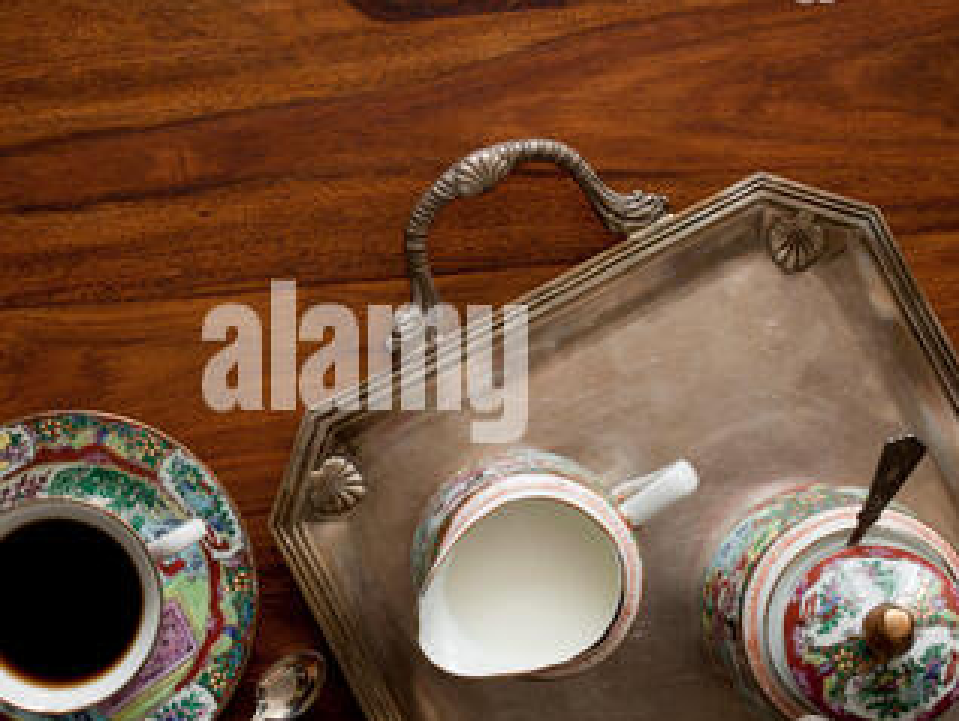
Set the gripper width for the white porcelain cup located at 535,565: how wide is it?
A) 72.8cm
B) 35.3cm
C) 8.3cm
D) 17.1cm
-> C) 8.3cm
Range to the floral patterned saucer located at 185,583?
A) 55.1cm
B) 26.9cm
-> A) 55.1cm
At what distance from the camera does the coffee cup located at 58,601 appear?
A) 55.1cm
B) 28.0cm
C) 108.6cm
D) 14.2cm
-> A) 55.1cm
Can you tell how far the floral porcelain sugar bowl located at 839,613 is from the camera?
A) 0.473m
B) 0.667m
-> A) 0.473m
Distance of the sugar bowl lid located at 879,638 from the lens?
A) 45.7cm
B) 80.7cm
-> A) 45.7cm
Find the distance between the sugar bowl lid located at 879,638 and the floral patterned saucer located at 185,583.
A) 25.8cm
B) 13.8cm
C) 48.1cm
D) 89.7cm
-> A) 25.8cm
